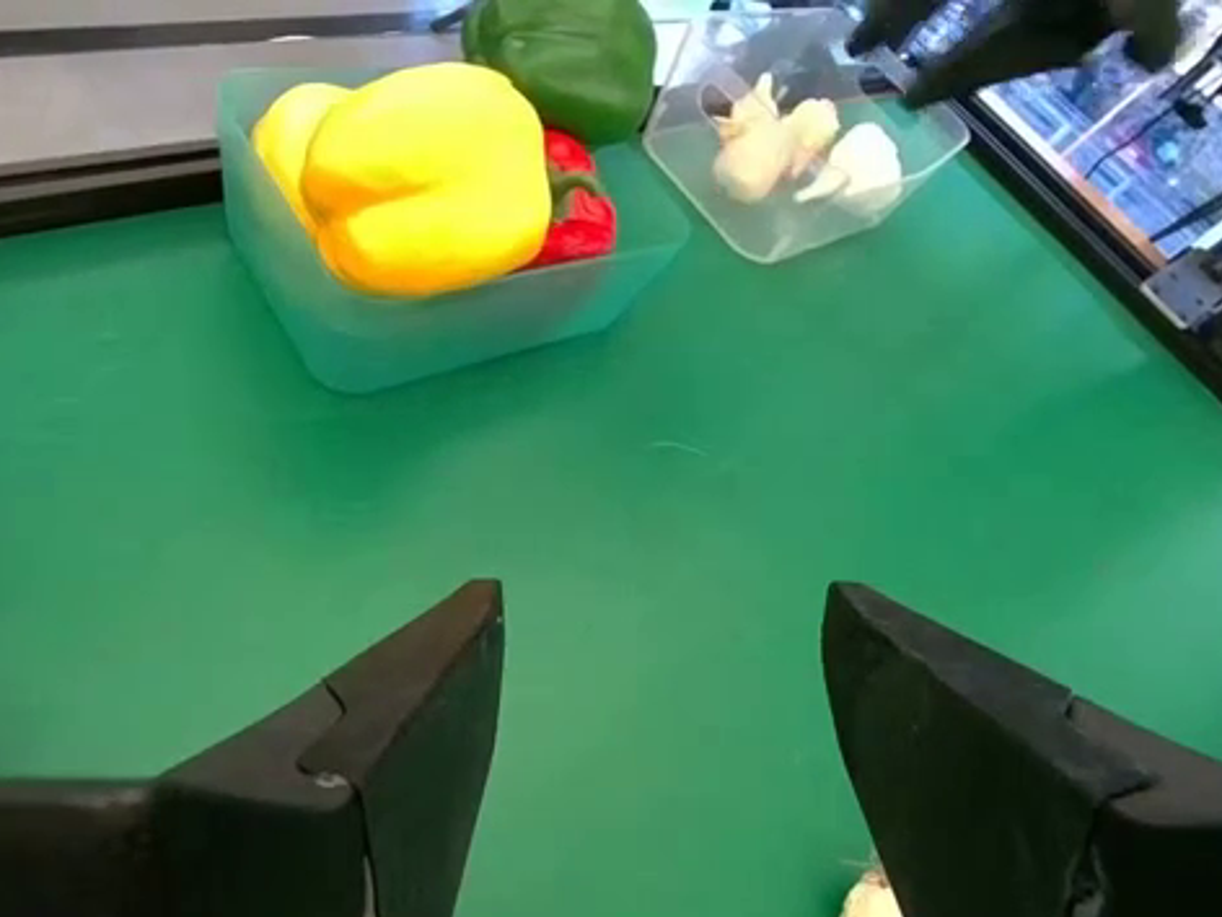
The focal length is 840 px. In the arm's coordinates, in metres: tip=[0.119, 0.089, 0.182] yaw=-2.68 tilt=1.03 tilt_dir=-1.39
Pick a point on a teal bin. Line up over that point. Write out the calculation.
Teal bin: pixel (374, 340)
Spot straight below the gripper: (333, 878)
Error right in the picture ≈ -0.021 m (measured parallel to the ground, though from here the point appears right of the landing spot)
Error up in the picture ≈ 0.182 m
Picture right, in the arm's axes = (cos(yaw), sin(yaw)) = (cos(-2.68), sin(-2.68)) = (-0.895, -0.445)
Picture up, in the arm's axes = (-sin(yaw), cos(yaw)) = (0.445, -0.895)
Move = error right × picture right + error up × picture up = -0.021 × (-0.895, -0.445) + 0.182 × (0.445, -0.895) = (0.100, -0.154) m
Goal = tip + move = (0.119, 0.089) + (0.100, -0.154) = (0.219, -0.065) m
Length of the move = √(0.100² + (-0.154)²) = 0.184 m
Already lined up (within 0.02 m)? 0.184 ≥ 0.02, so no
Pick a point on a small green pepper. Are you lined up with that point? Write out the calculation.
Small green pepper: pixel (573, 47)
Spot straight below the gripper: (333, 878)
Error right in the picture ≈ 0.030 m
Error up in the picture ≈ 0.305 m
Picture right, in the arm's axes = (cos(yaw), sin(yaw)) = (cos(-2.68), sin(-2.68)) = (-0.895, -0.445)
Picture up, in the arm's axes = (-sin(yaw), cos(yaw)) = (0.445, -0.895)
Move = error right × picture right + error up × picture up = 0.030 × (-0.895, -0.445) + 0.305 × (0.445, -0.895) = (0.109, -0.286) m
Goal = tip + move = (0.119, 0.089) + (0.109, -0.286) = (0.228, -0.197) m
Length of the move = √(0.109² + (-0.286)²) = 0.306 m
Lined up (within 0.02 m)? 0.306 ≥ 0.02, so no
